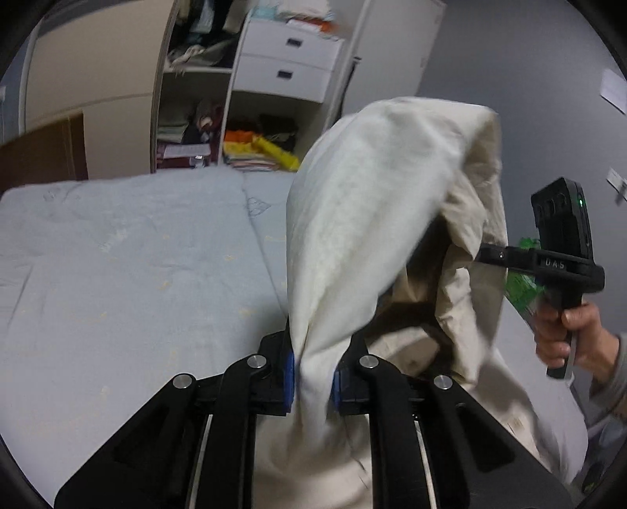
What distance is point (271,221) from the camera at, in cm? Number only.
50.2
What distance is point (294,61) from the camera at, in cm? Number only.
91.7
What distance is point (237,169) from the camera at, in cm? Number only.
65.8
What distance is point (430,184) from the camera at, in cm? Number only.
10.4
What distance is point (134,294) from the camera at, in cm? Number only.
28.8
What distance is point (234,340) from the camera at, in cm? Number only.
28.9
